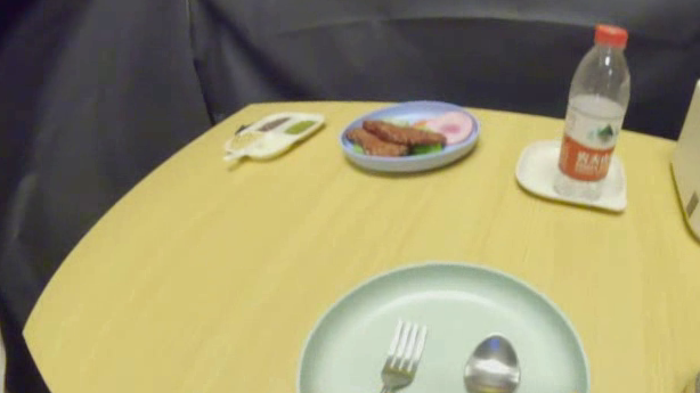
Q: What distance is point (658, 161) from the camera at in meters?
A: About 0.401m from the camera.
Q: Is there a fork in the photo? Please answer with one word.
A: Yes
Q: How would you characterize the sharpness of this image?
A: The image is somewhat soft and slightly blurry, although the main objects remain recognizable.
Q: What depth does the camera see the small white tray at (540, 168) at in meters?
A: 0.423m, roughly.
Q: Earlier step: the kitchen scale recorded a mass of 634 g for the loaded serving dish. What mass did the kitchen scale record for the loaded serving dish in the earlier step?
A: The kitchen scale recorded a mass of 634 g.
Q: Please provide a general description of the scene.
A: A light wooden table with a curved edge stands in front of dark fabric. On it are a pale green plate holding a fork and a spoon, a blue dish of food, a white dish with compartments, and a bottle with a red cap resting on a small white dish. Part of a pale object is visible at the right edge.
